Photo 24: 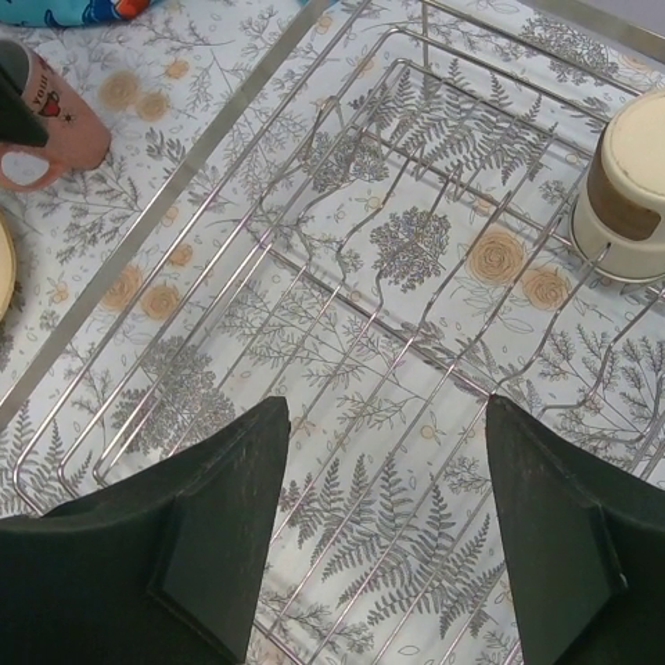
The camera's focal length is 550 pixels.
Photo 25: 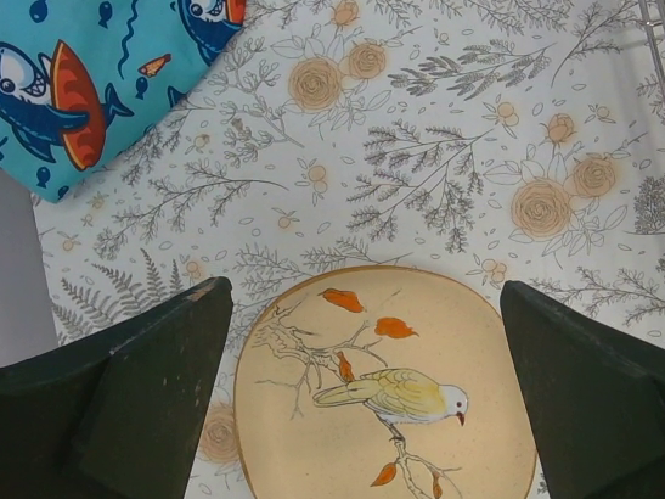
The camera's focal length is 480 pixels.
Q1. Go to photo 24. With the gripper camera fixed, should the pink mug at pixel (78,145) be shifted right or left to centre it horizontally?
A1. right

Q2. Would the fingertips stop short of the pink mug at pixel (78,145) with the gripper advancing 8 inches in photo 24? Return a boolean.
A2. true

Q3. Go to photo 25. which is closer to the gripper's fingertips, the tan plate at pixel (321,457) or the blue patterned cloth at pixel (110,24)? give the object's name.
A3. the tan plate

